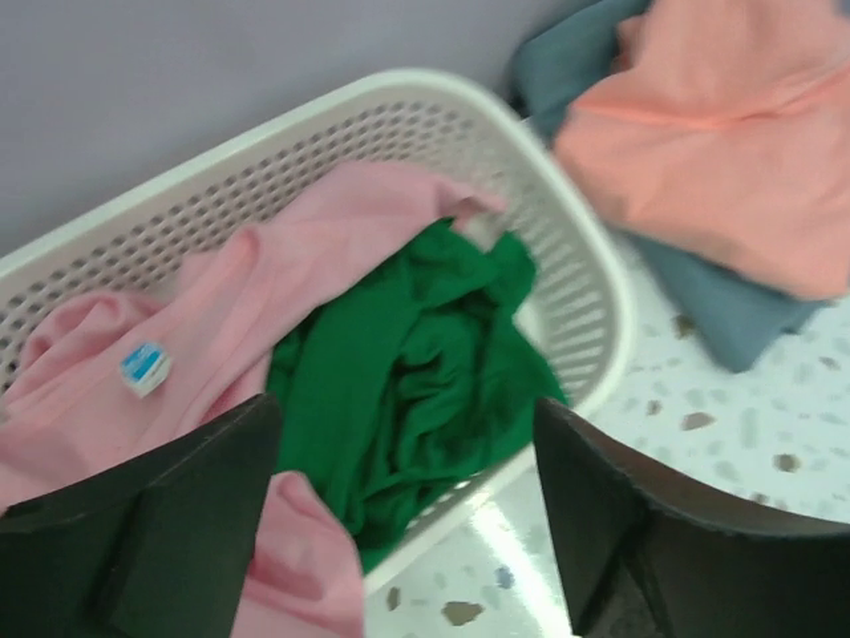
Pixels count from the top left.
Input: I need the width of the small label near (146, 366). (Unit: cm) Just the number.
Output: 2.5
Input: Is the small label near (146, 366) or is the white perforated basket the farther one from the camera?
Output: white perforated basket
